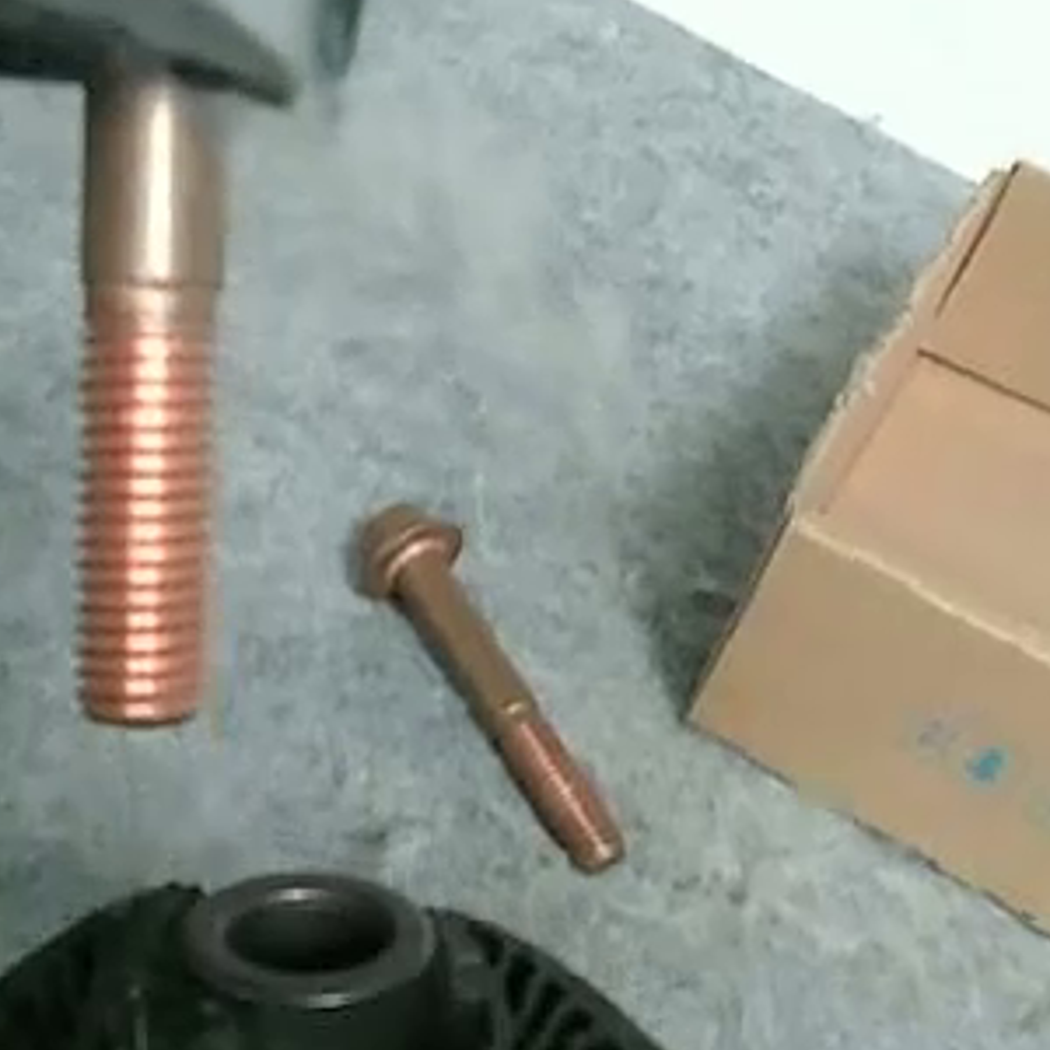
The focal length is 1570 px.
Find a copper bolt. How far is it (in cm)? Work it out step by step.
Location: (407, 551)
Opposite edges: (376, 515), (618, 828)
Span in pixels = sqrt((618 - 376)^2 + (828 - 515)^2) = 396 px
Actual span: about 7.0 cm
Distance = focal length * actual span / span in pixels = 1570 * 7.0 / 396 = 27.8 cm
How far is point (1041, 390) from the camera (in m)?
0.367
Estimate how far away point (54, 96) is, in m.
0.387
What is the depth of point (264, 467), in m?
0.308
